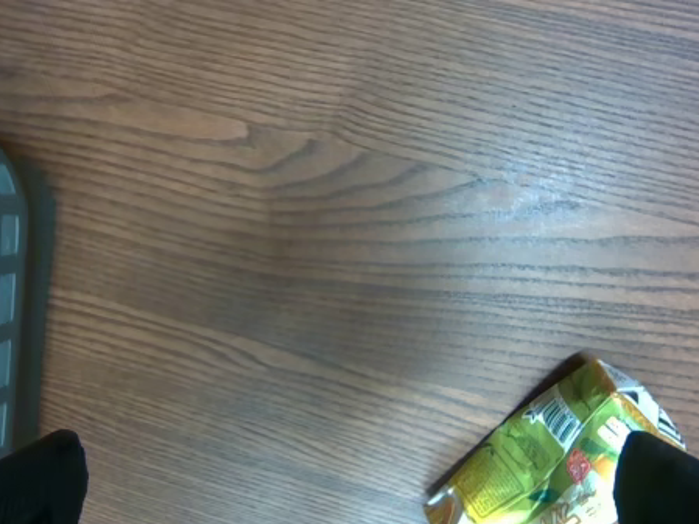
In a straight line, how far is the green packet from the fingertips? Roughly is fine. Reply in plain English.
The green packet is 0.20m away.
